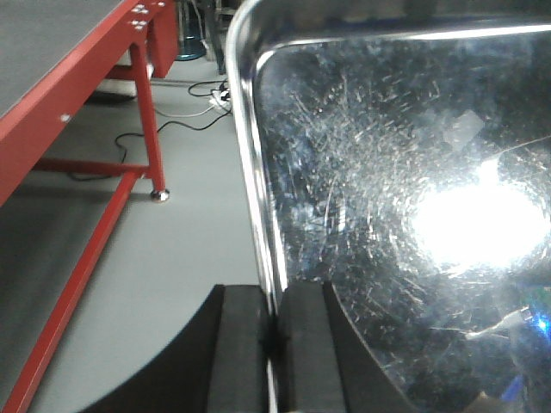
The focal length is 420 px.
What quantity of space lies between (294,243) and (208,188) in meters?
1.867

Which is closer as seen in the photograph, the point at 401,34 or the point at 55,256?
the point at 401,34

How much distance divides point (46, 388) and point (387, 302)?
4.185 feet

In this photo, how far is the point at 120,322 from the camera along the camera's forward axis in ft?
4.307

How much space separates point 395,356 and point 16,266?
161.7 cm

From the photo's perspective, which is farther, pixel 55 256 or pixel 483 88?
pixel 55 256

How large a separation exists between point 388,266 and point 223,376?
9.1 cm

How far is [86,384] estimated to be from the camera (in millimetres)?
1151

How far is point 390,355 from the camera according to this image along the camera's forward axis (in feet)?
0.513

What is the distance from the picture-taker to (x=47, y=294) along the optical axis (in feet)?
4.461

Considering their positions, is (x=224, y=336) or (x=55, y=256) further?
(x=55, y=256)

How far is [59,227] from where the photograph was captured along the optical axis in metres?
1.595

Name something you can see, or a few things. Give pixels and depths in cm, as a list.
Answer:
- scratched silver tray (387,188): 15.6 cm

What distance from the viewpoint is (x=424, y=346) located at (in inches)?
6.10

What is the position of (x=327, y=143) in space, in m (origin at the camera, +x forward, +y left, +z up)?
(0.163, -0.024, 0.017)

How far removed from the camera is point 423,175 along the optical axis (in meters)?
0.158

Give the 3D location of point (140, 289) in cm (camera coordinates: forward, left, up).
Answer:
(140.9, 41.2, -33.8)

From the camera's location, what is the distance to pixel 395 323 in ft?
0.505
